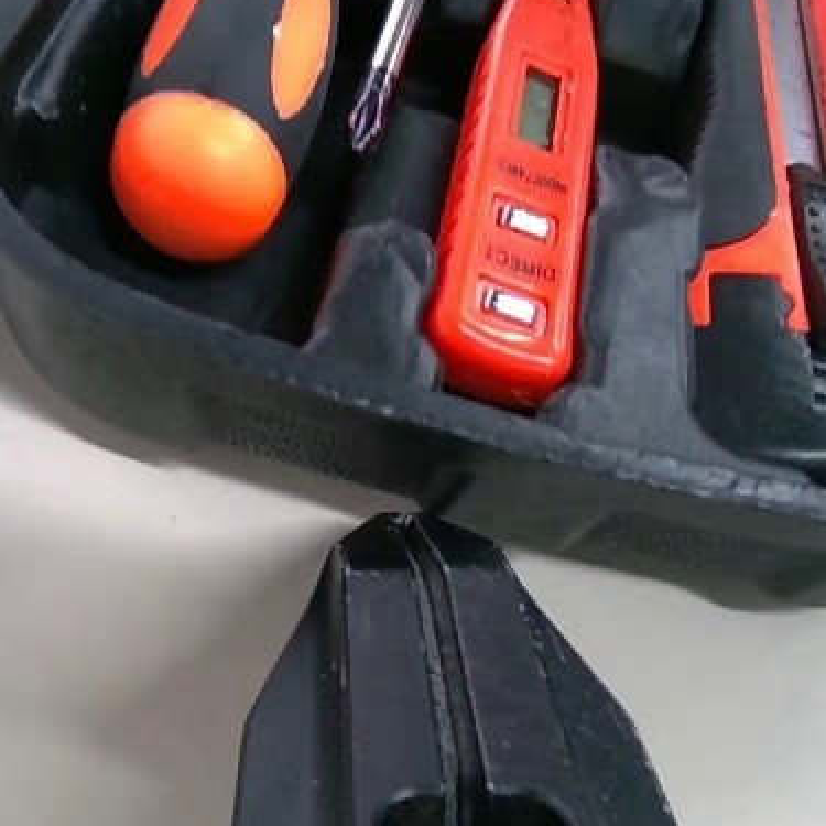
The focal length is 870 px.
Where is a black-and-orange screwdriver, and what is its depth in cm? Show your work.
Position in the image: (225, 106)
Edges: (137, 73), (311, 131)
Span in the image = √((311 − 137)² + (131 − 73)²) = 183 px
True span ≈ 2.2 cm
Depth = focal length × true span ÷ span in the image = 870 × 2.2 ÷ 183 = 10.5 cm
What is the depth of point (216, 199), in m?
0.10
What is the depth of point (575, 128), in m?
0.12
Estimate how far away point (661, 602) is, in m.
0.12
